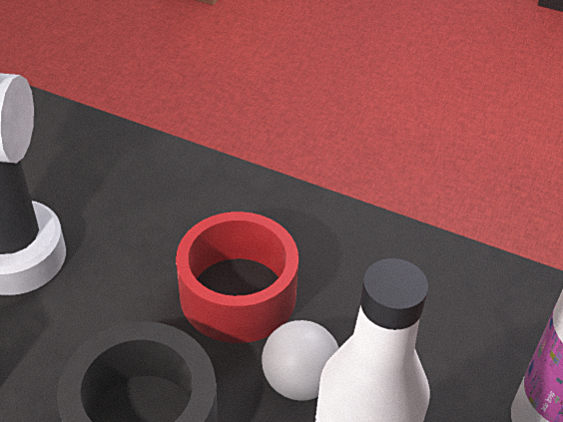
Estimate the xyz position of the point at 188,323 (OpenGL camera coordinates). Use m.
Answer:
(-0.074, -0.089, -0.660)

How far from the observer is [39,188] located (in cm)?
75.7

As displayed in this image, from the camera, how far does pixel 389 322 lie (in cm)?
39.8

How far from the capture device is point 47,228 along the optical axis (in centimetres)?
67.7

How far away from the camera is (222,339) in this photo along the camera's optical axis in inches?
25.50

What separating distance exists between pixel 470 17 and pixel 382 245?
4.836ft

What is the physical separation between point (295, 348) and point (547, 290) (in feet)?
0.770

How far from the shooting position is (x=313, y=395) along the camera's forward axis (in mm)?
591

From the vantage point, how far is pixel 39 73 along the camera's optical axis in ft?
6.163

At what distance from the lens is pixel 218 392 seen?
619 millimetres

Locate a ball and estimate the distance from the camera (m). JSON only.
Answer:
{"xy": [297, 358], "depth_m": 0.579}

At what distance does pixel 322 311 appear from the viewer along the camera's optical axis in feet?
2.205

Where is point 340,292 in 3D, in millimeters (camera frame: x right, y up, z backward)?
(48, -66, -685)
